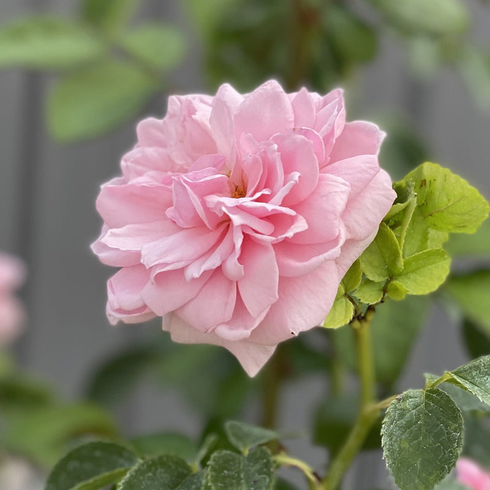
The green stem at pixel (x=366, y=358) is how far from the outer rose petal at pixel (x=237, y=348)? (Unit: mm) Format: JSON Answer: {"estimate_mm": 49}
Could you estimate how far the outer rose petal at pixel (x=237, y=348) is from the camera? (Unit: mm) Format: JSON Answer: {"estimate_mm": 253}
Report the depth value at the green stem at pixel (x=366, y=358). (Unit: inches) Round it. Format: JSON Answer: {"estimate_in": 11}
